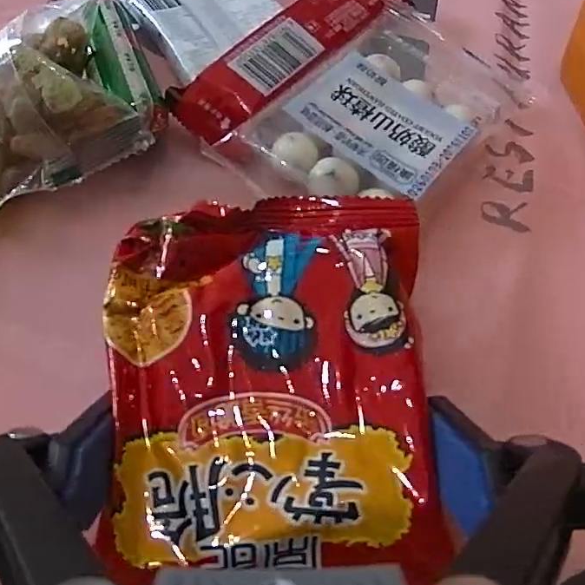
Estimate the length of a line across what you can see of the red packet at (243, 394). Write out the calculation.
Physical span ≈ 6.4 cm
Opposite edges: (113, 397), (425, 392)
Span in the image = sqrt((425 - 113)^2 + (397 - 392)^2) = 312 px
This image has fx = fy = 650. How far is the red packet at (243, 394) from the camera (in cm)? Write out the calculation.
Distance from the camera = focal length * physical span / span in the image = 650 * 6.4 / 312 = 13.3 cm
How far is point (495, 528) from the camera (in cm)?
6.9
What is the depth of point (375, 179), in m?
0.201
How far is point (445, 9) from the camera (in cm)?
28.1
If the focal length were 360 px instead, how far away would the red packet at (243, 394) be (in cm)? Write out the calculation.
Distance from the camera = focal length * physical span / span in the image = 360 * 6.4 / 312 = 7.4 cm
